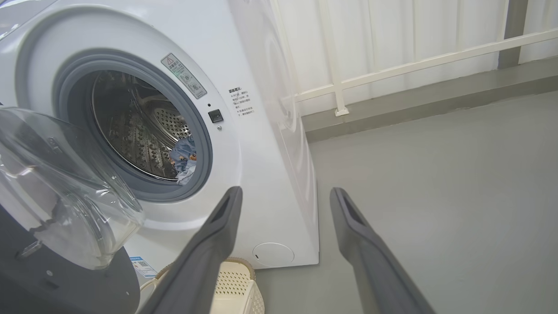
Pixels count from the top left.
Q: Work out how far point (364, 156) is from the camera's viewpoint.
A: 101.2 cm
Q: Camera-to-point (431, 103) range?
A: 109.5 cm
Q: Give the depth of point (360, 224) relative to the camera.
A: 8.0 cm
